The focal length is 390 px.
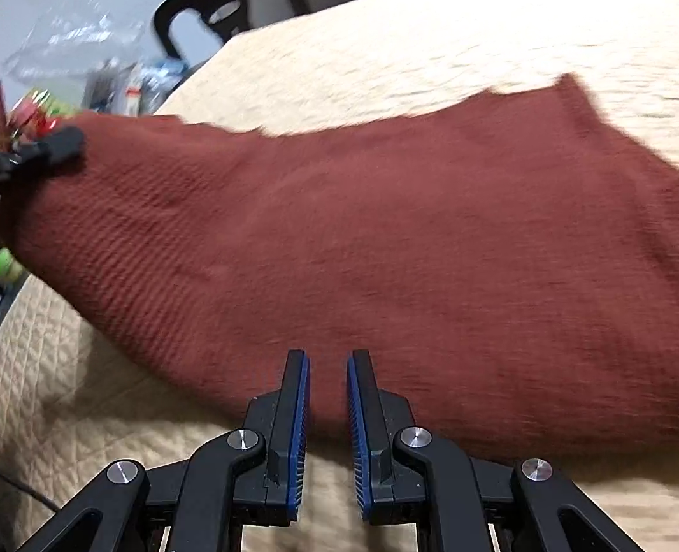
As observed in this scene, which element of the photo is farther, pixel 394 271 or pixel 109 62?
pixel 109 62

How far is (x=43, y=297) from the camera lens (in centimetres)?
32.7

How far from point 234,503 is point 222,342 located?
97 millimetres

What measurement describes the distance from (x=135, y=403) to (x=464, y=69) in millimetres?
318

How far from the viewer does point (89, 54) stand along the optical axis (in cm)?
45.6

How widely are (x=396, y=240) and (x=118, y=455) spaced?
0.582ft

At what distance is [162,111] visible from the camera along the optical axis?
20.97 inches

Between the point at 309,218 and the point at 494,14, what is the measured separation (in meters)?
0.324

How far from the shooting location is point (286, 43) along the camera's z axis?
0.494 meters

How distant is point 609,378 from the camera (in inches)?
3.72

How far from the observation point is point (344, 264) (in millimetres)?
159

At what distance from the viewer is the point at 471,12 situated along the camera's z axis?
1.093 feet

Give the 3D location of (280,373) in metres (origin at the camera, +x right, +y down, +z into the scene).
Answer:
(-0.022, 0.036, 0.140)

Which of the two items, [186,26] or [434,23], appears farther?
[186,26]

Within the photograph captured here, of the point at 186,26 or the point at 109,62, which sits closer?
the point at 109,62

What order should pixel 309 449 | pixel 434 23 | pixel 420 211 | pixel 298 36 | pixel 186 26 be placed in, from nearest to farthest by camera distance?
pixel 309 449, pixel 420 211, pixel 434 23, pixel 298 36, pixel 186 26

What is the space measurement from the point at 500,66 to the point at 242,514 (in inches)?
12.03

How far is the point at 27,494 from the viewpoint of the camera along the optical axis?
0.561 feet

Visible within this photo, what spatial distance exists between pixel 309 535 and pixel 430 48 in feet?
1.197

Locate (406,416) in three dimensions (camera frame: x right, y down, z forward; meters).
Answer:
(0.016, 0.034, 0.089)

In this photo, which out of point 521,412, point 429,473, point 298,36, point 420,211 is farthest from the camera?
point 298,36

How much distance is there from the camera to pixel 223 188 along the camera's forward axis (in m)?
0.206

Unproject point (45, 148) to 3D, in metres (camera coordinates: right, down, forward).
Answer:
(-0.149, -0.064, 0.150)
